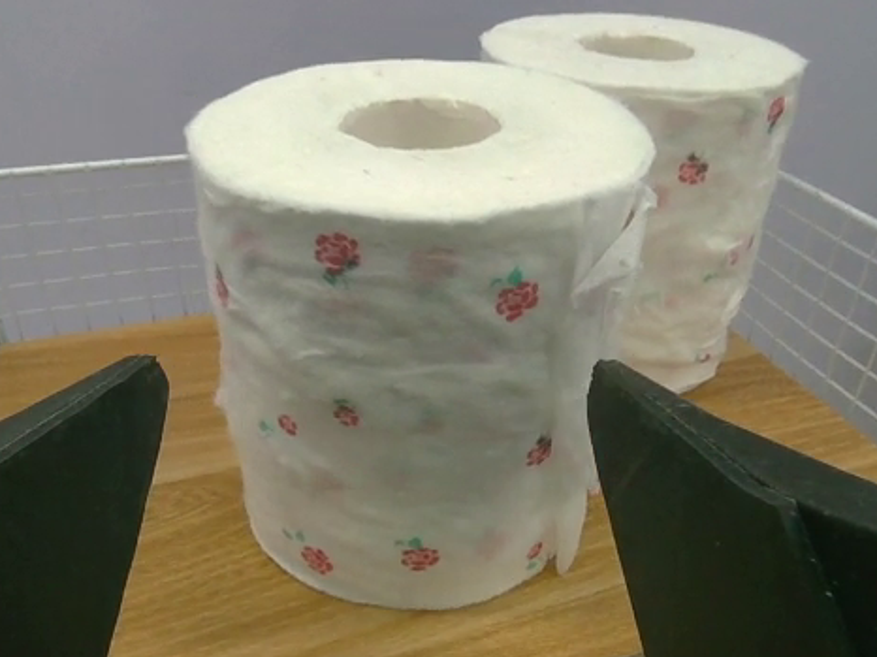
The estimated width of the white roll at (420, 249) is 8.9 cm.
